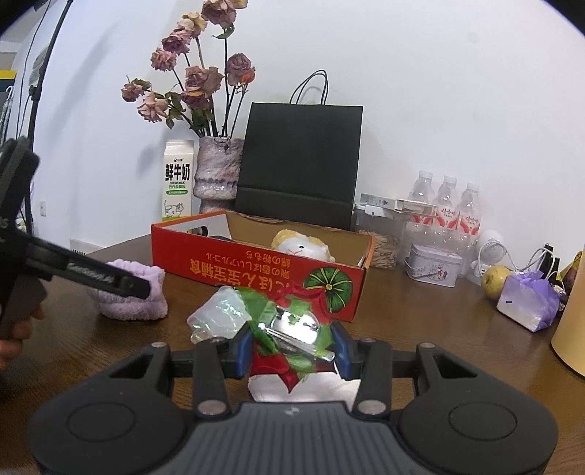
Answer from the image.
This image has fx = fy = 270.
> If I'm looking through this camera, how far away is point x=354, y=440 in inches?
About 1.8 inches.
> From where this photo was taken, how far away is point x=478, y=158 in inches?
Somewhere near 20.1 inches.
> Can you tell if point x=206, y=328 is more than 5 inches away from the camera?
Yes
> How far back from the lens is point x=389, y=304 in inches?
Looks like 15.2 inches.
